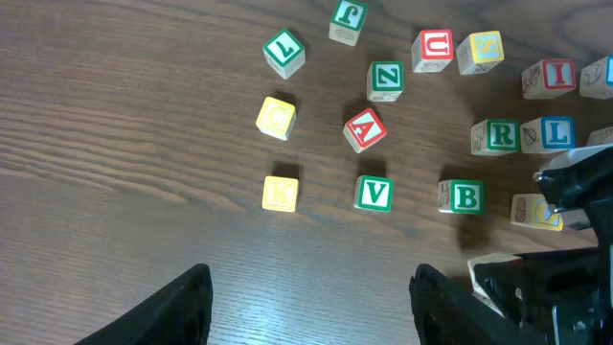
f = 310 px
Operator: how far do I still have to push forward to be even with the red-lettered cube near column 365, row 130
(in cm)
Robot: Still 20.6 cm.
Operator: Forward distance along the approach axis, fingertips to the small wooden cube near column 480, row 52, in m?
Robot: About 0.246 m along the axis.
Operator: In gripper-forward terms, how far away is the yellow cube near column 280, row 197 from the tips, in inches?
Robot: About 6.9 in, forward only.
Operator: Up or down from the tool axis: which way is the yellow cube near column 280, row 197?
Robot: Go down.
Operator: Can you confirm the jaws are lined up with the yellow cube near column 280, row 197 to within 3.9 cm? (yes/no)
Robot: No
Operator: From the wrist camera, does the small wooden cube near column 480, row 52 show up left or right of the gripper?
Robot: Right, no doubt.
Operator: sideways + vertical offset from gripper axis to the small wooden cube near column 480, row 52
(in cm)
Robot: You'd move 16.4 cm right and 4.6 cm up.
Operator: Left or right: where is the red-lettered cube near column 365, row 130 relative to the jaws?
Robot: It's right for the red-lettered cube near column 365, row 130.
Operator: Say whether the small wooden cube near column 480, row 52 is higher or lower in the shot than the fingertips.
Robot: The small wooden cube near column 480, row 52 is higher in the shot.
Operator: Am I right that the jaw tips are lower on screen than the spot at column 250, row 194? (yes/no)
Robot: Yes.
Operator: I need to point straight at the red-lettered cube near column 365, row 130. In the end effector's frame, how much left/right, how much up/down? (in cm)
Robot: You'd move 5.3 cm right and 2.0 cm down.
